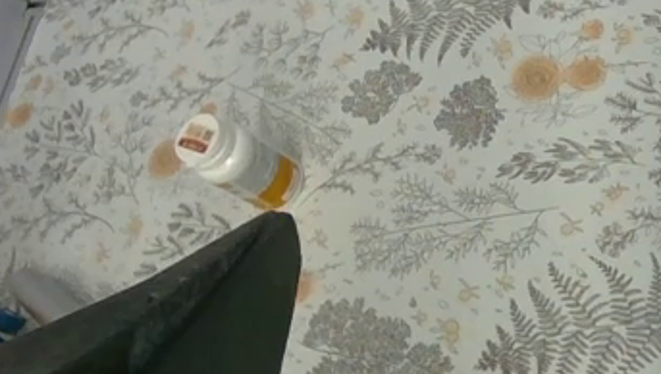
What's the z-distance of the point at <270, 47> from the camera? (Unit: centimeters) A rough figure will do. 80
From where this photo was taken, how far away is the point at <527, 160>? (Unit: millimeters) 616
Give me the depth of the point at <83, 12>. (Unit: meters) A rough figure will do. 0.96
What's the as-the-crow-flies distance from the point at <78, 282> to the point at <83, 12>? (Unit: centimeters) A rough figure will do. 31
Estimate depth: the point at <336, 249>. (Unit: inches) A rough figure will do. 27
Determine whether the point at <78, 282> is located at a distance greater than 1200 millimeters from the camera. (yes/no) No
